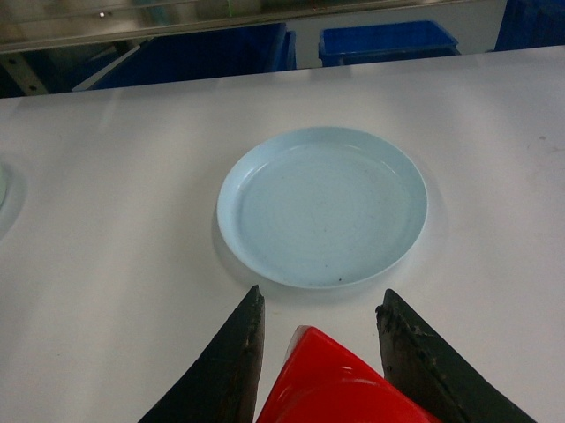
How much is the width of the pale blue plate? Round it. The true width of the pale blue plate is 19 cm.
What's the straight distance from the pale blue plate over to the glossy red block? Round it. The segment joining the pale blue plate and the glossy red block has a length of 27 cm.
